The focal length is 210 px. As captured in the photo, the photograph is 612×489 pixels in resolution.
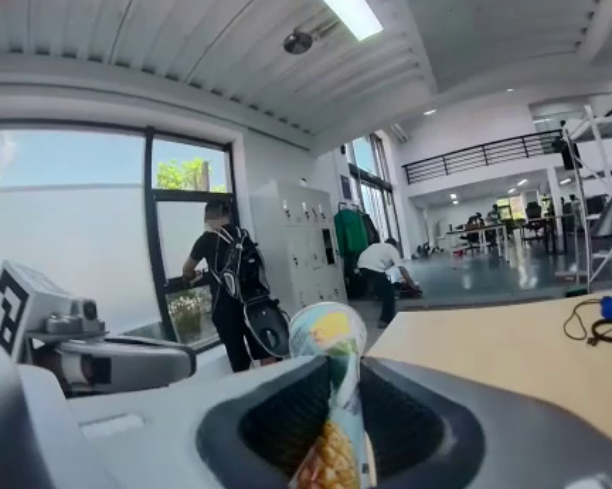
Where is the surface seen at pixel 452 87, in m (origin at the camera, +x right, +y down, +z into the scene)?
(1.549, -1.816, 1.753)

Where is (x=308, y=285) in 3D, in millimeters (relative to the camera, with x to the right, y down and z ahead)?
(16, 403, 2086)

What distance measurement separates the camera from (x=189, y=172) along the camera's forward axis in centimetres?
217.1

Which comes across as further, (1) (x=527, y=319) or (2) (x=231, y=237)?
(2) (x=231, y=237)

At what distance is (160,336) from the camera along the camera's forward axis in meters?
1.707

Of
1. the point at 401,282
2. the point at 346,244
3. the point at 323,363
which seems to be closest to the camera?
the point at 323,363

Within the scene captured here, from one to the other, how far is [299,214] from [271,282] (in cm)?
73.5

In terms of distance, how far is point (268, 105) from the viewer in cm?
230.3

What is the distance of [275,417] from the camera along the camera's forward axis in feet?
0.229

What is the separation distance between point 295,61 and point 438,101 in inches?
64.13

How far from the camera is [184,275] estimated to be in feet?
5.420

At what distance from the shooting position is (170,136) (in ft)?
6.555

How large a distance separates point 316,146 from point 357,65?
143.1 cm

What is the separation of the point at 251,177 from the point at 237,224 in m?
0.542

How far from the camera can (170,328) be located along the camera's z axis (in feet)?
5.778

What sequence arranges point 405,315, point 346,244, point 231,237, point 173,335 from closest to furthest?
point 405,315, point 231,237, point 173,335, point 346,244

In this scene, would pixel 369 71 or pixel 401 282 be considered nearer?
pixel 369 71

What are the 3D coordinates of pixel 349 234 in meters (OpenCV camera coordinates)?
(0.649, -0.154, 3.184)

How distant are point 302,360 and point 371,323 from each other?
2727mm

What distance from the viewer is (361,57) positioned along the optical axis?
5.368ft

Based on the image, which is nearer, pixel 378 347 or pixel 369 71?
pixel 378 347

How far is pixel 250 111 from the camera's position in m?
2.307

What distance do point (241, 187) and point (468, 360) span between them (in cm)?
244.6
